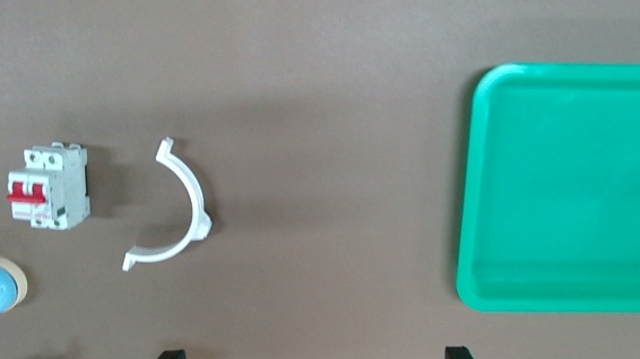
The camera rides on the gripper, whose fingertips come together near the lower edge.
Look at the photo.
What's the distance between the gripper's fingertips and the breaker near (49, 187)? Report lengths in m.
0.356 metres
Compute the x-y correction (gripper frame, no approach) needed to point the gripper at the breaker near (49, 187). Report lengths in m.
0.258 metres to the left, 0.041 metres up
